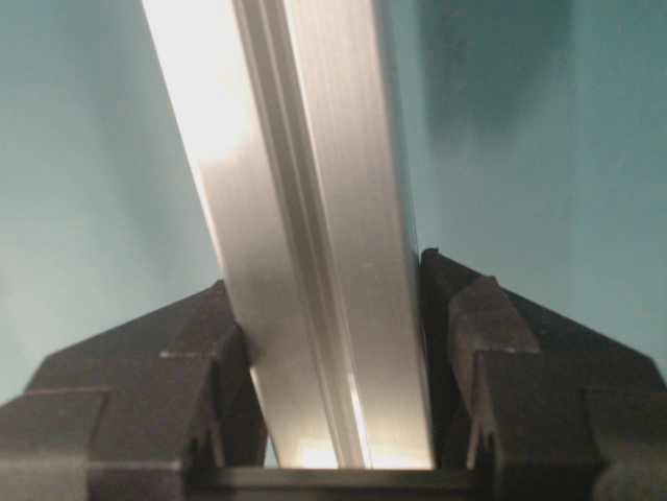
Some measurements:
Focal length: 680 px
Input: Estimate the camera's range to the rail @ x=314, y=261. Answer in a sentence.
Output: From the look of it, the rail @ x=314, y=261 is 4.4 inches from the camera.
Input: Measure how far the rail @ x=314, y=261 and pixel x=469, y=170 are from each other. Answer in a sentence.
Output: A straight line from the rail @ x=314, y=261 to pixel x=469, y=170 would be 5.7 inches long.
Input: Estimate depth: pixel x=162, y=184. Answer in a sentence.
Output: The depth of pixel x=162, y=184 is 10.2 inches.
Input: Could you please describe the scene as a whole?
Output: The photo shows a close view of a shiny, silver-coloured metal piece with a groove along its length, slanting down through the middle of the picture. Dark gripper parts appear on either side of its lower end. The background is a blurry, plain teal surface with some soft shadows.
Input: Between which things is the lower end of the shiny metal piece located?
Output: Between the two dark gripper jaws.
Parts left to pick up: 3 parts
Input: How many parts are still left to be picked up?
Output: 3 parts.
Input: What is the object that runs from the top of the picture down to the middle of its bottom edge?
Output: A silver metal bar with a lengthwise groove.
